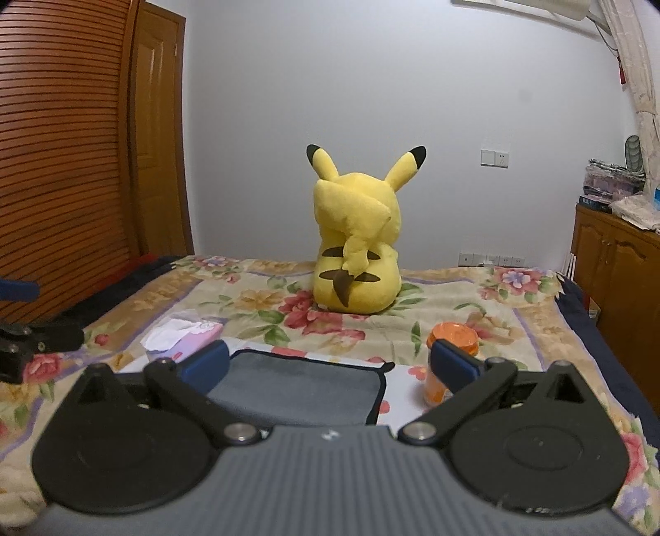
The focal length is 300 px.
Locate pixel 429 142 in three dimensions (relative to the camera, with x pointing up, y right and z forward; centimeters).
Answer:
(70.0, 53.6, 151.6)

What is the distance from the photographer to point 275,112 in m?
1.632

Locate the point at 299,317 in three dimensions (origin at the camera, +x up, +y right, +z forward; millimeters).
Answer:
(-122, -83, 766)

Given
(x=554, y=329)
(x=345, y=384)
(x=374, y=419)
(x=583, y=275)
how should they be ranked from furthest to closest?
(x=583, y=275), (x=554, y=329), (x=345, y=384), (x=374, y=419)

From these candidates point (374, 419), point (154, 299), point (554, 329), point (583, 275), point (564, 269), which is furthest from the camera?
point (564, 269)

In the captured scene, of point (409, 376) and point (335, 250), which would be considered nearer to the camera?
point (409, 376)

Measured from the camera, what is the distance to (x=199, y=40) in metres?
1.523

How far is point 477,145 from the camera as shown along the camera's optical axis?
1.455 m

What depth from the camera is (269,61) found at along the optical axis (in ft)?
4.974

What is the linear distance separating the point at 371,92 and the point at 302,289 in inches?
47.94

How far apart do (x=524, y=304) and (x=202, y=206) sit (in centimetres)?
196.2

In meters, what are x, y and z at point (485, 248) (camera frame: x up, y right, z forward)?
(0.127, 0.906, 1.645)

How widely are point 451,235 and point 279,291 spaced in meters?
1.151

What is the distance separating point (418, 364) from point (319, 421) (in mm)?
265

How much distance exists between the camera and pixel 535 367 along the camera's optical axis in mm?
528

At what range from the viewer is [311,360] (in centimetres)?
57.6

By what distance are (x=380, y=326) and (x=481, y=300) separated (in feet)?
1.115

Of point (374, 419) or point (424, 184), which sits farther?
point (424, 184)

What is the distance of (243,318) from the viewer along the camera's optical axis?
0.781 m

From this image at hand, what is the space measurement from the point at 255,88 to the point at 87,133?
1.197 metres

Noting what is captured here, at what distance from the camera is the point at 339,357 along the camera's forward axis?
23.39 inches

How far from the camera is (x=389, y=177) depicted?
2.650 ft
